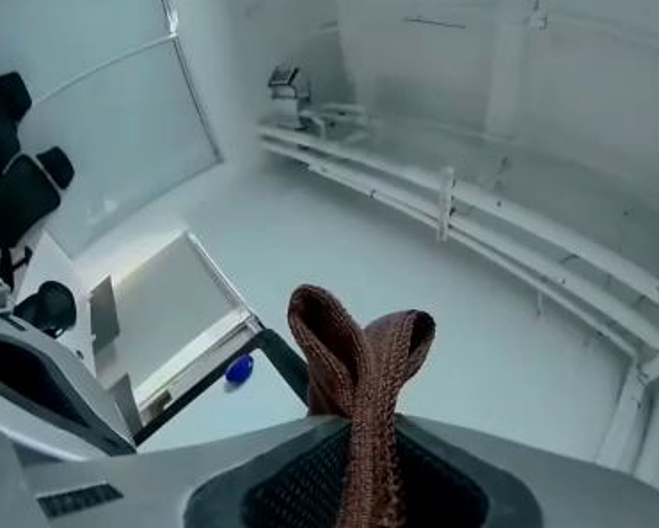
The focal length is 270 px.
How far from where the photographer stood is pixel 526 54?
114.3 cm

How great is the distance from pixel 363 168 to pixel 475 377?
60.00 inches

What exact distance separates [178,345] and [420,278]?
1.638 metres

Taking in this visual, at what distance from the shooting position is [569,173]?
1.314m

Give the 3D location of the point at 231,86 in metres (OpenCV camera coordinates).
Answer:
(-0.959, -1.679, 2.304)

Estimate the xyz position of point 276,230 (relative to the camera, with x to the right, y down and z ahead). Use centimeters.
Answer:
(-42.2, -26.7, 213.3)

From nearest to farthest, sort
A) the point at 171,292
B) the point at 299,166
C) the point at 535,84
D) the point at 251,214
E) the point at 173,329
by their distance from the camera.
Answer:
the point at 535,84, the point at 173,329, the point at 171,292, the point at 251,214, the point at 299,166

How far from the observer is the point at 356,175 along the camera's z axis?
1843 mm

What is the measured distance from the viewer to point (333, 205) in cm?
216.9

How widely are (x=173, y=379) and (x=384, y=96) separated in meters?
2.818

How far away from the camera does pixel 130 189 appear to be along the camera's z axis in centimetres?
218.7

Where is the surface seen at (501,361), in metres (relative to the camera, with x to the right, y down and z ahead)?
(0.776, 0.443, 1.021)

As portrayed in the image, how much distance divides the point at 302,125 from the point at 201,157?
1020mm

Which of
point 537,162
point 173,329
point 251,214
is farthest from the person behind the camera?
point 251,214

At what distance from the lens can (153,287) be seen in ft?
7.147

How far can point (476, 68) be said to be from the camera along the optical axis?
150.0 centimetres

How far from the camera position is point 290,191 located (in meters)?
2.481

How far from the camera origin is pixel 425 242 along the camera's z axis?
5.428 feet

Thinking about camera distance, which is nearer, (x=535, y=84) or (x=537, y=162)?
(x=535, y=84)

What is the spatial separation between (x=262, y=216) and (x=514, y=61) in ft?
7.046

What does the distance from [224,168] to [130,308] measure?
158.7 centimetres

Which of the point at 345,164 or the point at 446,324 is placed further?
the point at 345,164

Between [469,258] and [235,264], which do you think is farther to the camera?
[235,264]
